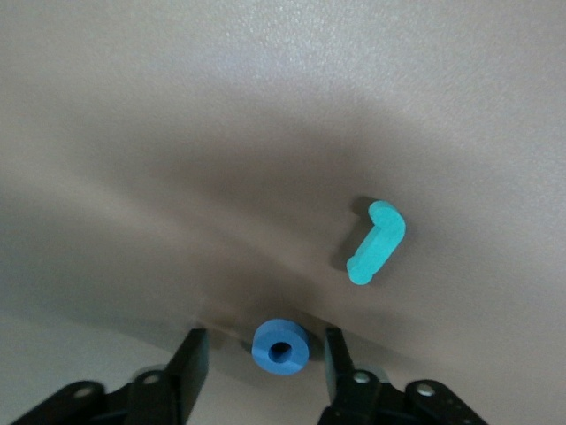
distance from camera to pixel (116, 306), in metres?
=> about 0.152m
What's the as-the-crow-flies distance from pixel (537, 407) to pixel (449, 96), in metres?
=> about 0.152m
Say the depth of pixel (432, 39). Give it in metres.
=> about 0.112m
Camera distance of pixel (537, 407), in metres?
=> about 0.160m
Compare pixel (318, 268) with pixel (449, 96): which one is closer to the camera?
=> pixel (449, 96)
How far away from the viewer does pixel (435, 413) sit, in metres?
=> about 0.095m
